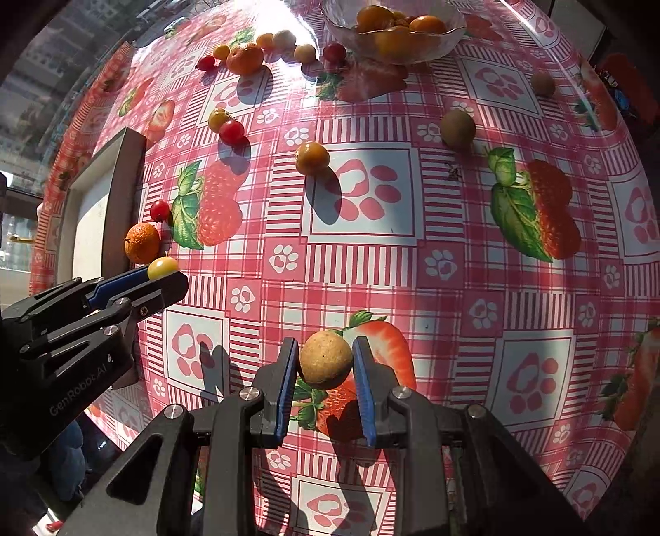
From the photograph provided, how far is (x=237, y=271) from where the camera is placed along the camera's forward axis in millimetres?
169

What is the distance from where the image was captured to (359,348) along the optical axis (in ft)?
0.360

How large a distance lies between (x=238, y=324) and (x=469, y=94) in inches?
9.88

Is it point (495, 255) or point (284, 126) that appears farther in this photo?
point (284, 126)

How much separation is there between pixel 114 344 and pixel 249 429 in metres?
0.064

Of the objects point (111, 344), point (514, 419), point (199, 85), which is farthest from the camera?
point (199, 85)

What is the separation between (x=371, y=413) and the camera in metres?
0.071

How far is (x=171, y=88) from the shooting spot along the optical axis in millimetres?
219

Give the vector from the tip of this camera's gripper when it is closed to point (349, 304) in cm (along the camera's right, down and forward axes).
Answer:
(1.4, -2.3, 2.1)

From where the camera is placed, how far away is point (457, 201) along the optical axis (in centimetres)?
13.7

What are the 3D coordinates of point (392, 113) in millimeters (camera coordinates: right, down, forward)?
(50, -122, 150)

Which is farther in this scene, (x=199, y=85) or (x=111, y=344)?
(x=199, y=85)

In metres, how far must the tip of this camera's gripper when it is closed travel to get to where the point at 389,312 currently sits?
0.044

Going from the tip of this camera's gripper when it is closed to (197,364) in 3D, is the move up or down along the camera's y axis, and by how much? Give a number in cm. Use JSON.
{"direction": "down", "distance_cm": 2.8}

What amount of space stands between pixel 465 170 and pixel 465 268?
65mm

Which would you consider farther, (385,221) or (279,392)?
(385,221)

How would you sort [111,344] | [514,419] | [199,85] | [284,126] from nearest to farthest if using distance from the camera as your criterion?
[111,344] < [514,419] < [284,126] < [199,85]

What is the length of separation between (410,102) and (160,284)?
20.9cm

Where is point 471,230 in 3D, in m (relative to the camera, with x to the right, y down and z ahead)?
(0.090, -0.031, 0.134)

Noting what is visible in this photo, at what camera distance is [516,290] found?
124 mm

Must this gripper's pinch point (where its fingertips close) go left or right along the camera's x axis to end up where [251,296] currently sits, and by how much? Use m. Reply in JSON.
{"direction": "left", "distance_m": 0.049}

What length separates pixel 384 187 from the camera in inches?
5.84

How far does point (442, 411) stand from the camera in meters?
0.069

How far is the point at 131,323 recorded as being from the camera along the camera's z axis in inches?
3.77

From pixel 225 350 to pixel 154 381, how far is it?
0.104 meters

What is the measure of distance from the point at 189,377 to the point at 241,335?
6.8 cm

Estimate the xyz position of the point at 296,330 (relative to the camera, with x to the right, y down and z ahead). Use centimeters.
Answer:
(-1.7, 3.1, 15.7)
